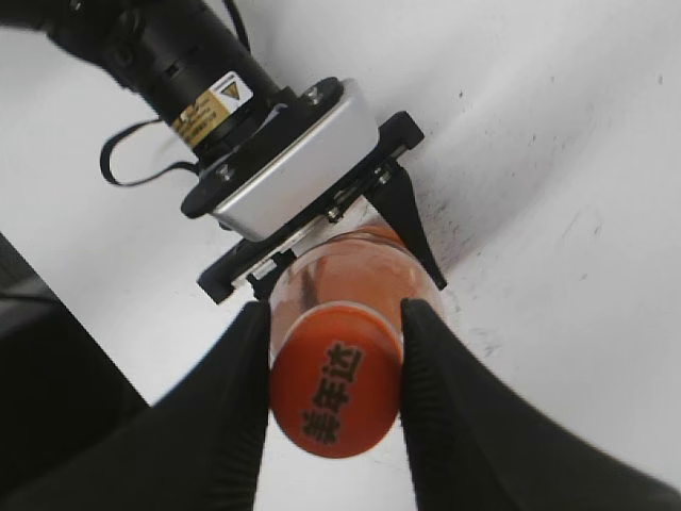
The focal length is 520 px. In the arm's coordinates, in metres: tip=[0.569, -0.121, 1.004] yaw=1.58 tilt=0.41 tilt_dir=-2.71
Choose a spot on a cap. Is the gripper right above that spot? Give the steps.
Cap: at (333, 395)
Going straight down, the gripper lands at: (338, 346)
Error right in the picture: about 0.003 m
Error up in the picture: about -0.004 m
Picture right, in the arm's axes = (cos(yaw), sin(yaw)) = (cos(1.58), sin(1.58)) = (-0.009, 1.000)
Picture up, in the arm's axes = (-sin(yaw), cos(yaw)) = (-1.000, -0.009)
Move = error right * picture right + error up * picture up = 0.003 * (-0.009, 1.000) + (-0.004) * (-1.000, -0.009) = (0.004, 0.003) m
Goal = tip + move = (0.569, -0.121) + (0.004, 0.003) = (0.573, -0.118) m
Distance to move = sqrt(0.004^2 + 0.003^2) = 0.005 m
Lined up (within 0.02 m)? 0.005 < 0.02, so yes
